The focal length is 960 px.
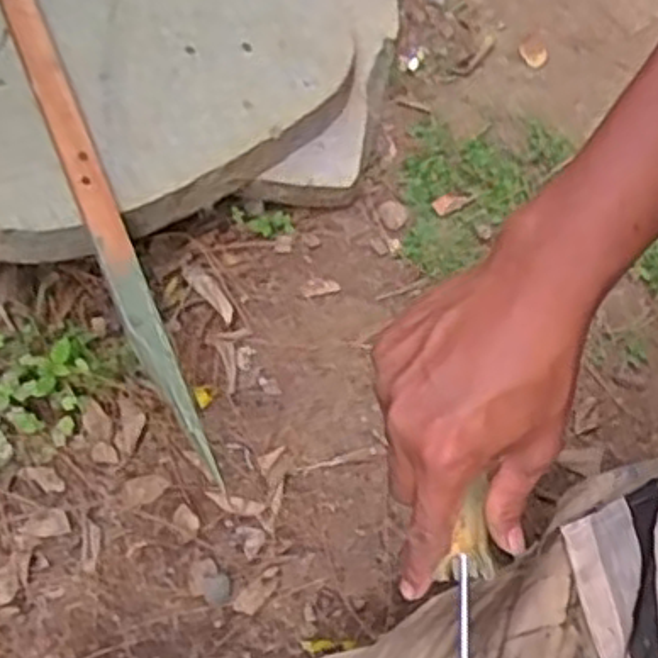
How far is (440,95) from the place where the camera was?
1.007 m

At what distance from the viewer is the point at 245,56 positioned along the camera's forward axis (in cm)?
90.6

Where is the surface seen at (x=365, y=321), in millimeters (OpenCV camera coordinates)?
(35, -3, 883)

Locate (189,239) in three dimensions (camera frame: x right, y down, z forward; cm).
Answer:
(-12.3, -7.4, 90.5)

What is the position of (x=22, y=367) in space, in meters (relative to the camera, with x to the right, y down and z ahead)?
(-0.247, 0.036, 0.816)

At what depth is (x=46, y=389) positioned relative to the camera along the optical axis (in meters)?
0.814

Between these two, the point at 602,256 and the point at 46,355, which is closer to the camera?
the point at 602,256

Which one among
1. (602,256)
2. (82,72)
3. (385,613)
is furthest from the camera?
(82,72)

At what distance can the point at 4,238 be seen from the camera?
787mm

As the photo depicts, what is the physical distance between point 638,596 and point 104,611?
46.9cm

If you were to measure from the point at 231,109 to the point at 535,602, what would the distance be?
535 millimetres

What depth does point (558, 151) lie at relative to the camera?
3.182 ft

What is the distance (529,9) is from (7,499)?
73.2cm

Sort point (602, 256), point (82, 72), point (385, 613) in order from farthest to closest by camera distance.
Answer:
point (82, 72), point (385, 613), point (602, 256)

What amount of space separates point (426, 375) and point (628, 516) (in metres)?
0.150

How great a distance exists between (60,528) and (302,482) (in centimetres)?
20.2

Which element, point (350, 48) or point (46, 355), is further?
point (350, 48)

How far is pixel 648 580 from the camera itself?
464 mm

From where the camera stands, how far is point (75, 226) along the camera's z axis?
788mm

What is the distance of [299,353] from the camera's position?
87.2 centimetres

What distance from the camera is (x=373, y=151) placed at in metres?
0.956

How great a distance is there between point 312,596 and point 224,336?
0.248 metres
